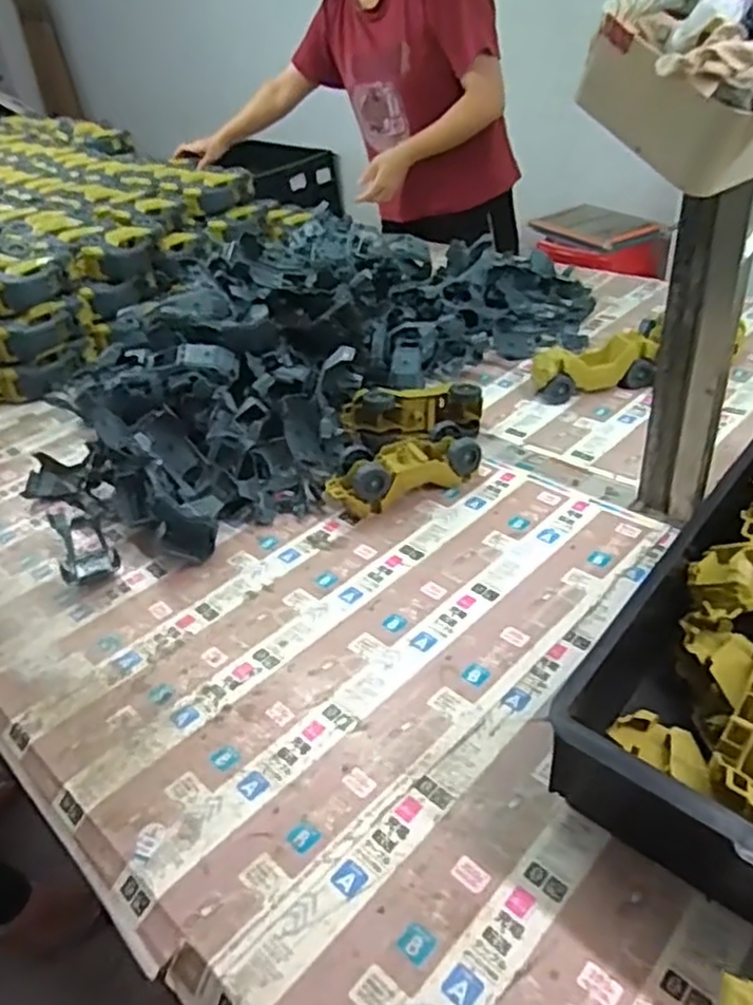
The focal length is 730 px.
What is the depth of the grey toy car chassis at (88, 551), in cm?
79.7
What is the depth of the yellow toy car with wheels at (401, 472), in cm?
82.7
